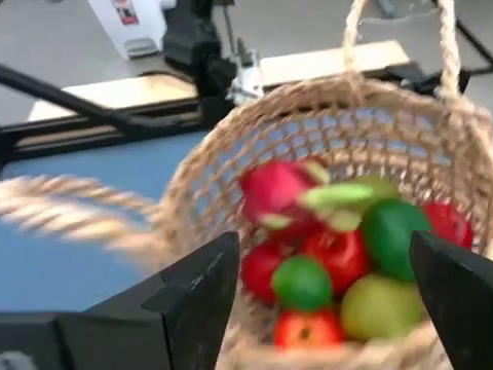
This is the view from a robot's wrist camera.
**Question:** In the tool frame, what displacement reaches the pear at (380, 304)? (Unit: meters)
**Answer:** right 0.070; down 0.150; forward 0.148

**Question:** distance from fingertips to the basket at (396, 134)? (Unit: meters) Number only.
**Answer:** 0.269

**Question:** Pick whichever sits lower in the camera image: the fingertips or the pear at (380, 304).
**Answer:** the pear at (380, 304)

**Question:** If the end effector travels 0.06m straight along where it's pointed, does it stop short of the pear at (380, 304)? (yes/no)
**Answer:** yes

